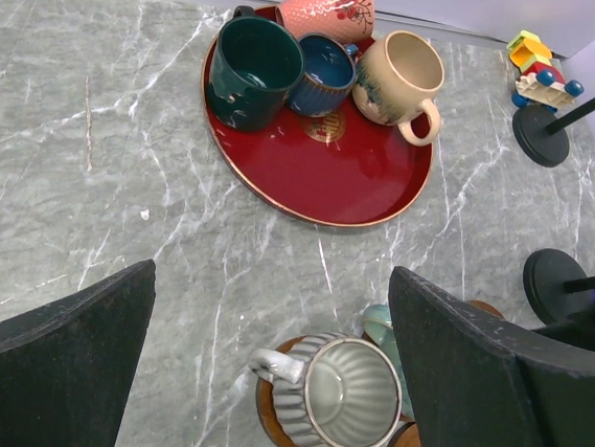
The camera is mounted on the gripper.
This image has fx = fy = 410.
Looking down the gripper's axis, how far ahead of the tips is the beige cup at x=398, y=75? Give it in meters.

That'd be 0.332 m.

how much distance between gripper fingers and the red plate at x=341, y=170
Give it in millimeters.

It measures 358 mm.

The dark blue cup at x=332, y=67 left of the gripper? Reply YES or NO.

NO

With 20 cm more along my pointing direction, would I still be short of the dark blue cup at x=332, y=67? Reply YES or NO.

YES

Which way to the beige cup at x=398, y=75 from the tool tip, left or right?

For the beige cup at x=398, y=75, it's right.

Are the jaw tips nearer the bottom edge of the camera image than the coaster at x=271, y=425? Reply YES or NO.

NO.

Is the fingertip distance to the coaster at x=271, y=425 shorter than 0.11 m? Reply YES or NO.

NO

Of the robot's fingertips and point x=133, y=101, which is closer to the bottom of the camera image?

The robot's fingertips are nearer the bottom of the camera image than point x=133, y=101.

